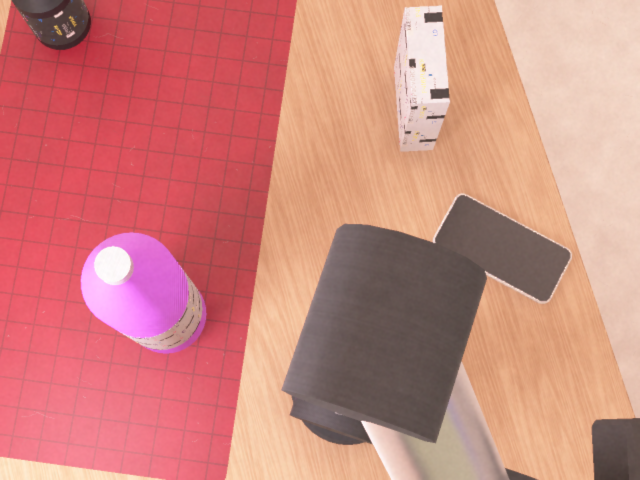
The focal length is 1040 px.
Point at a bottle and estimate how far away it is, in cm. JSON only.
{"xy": [143, 293], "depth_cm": 90.8}
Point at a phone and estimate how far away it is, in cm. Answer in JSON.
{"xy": [504, 248], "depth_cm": 117.8}
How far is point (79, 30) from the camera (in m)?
1.215
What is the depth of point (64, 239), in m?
1.190
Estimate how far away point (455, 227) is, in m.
1.183
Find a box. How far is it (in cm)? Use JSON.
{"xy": [421, 78], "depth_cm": 105.1}
